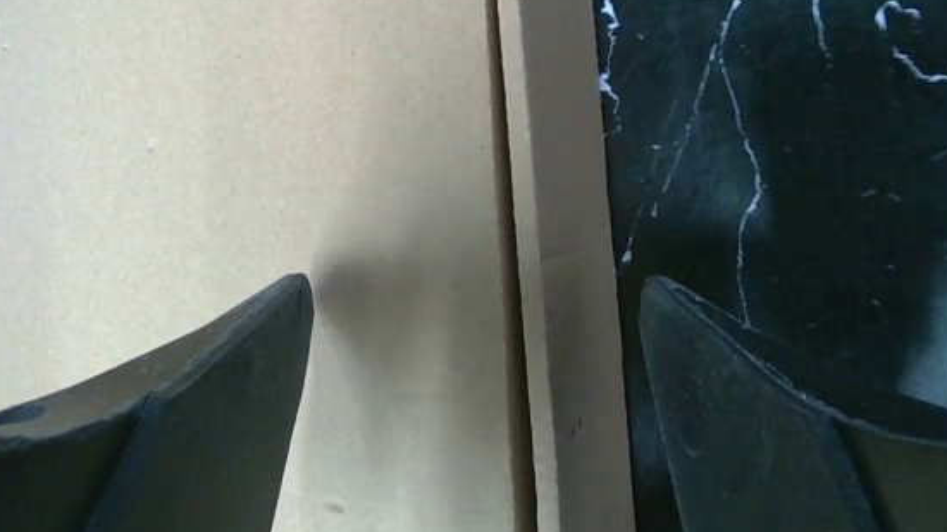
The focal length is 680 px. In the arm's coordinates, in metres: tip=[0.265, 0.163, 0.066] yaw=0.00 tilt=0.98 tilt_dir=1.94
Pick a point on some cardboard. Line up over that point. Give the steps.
Cardboard: pixel (324, 74)
Where the gripper would land: (474, 291)
Offset right in the image ~ -0.029 m
Offset up in the image ~ 0.048 m
Image right, in the arm's axes = (cos(yaw), sin(yaw)) = (cos(0.00), sin(0.00)) = (1.000, 0.000)
Image up, in the arm's axes = (-sin(yaw), cos(yaw)) = (0.000, 1.000)
Move = offset right * image right + offset up * image up = -0.029 * (1.000, 0.000) + 0.048 * (0.000, 1.000) = (-0.029, 0.048) m
Goal = tip + move = (0.265, 0.163) + (-0.029, 0.048) = (0.236, 0.211) m
Distance to move = sqrt((-0.029)**2 + 0.048**2) = 0.056 m
Lined up before moving (within 0.02 m)? 0.056 >= 0.02, so no
